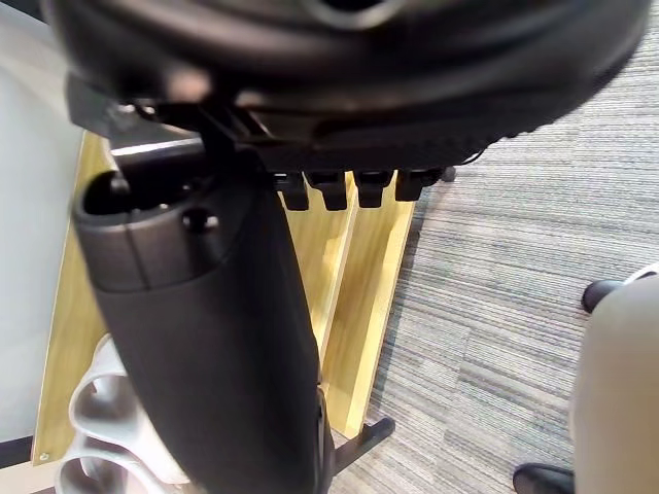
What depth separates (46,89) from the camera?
0.33 meters

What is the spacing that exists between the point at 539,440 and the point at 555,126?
509 millimetres

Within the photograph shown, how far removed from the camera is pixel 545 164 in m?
0.51

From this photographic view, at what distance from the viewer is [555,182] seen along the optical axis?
501 mm

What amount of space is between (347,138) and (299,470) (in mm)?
70

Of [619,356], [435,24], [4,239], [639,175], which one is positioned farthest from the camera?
[639,175]

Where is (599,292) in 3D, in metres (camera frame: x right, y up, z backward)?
(0.383, -0.059, -0.445)

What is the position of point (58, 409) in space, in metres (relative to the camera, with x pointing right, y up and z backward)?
(-0.334, -0.189, -0.365)

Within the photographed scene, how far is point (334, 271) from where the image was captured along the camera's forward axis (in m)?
0.41

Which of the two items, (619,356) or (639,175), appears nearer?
(619,356)

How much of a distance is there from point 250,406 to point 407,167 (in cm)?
6.0

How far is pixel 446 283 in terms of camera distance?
23.15 inches

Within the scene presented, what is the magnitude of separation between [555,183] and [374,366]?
43.4 centimetres

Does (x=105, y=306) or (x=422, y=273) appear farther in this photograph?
(x=422, y=273)

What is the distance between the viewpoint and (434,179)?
0.11 metres

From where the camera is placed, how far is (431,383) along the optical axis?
58.6 cm

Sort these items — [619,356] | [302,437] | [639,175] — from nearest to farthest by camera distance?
1. [302,437]
2. [619,356]
3. [639,175]

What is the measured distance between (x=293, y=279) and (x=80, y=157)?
0.41 m

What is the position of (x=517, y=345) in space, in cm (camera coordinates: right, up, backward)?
(30.2, -15.5, -51.3)

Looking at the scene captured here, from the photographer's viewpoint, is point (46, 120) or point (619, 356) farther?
point (46, 120)

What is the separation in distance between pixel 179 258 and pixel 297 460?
5.1cm

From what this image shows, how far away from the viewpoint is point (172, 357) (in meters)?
0.05

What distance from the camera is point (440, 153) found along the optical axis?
6.5 cm
